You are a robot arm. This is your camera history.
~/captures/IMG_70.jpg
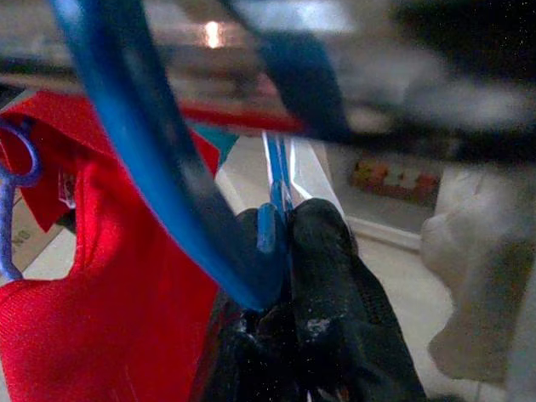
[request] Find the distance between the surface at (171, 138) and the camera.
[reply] 2.1 inches
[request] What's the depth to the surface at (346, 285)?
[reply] 2.5 inches
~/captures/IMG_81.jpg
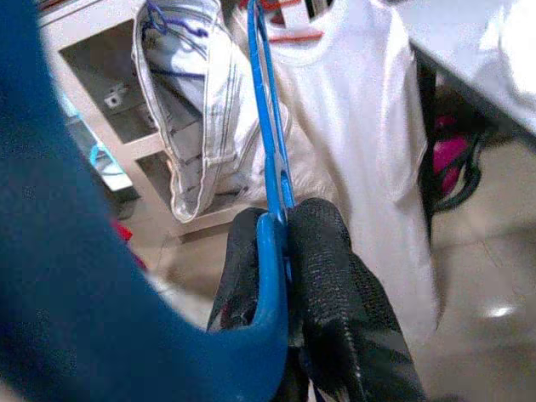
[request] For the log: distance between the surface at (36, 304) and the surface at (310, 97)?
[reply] 19.5 inches
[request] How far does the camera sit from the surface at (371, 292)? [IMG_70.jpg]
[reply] 2.5 inches
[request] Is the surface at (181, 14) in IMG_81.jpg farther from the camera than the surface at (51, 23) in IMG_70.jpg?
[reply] yes
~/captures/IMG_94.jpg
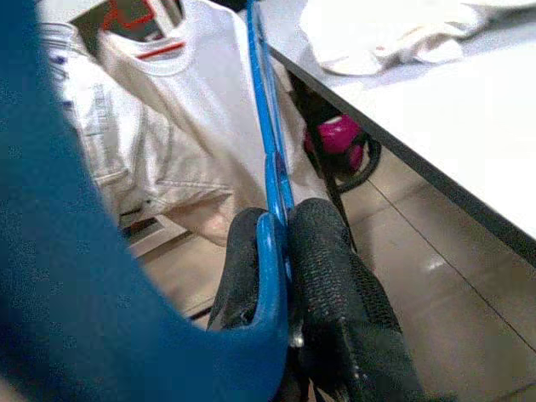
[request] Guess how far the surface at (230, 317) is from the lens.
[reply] 2.3 inches
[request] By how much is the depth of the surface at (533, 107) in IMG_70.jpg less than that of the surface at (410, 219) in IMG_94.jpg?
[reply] 40.7 inches
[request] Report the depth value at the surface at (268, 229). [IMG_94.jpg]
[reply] 2.9 inches
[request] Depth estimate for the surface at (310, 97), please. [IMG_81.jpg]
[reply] 19.7 inches
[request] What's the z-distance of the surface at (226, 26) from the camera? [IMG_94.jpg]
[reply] 18.6 inches
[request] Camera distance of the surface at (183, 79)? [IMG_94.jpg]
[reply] 19.8 inches
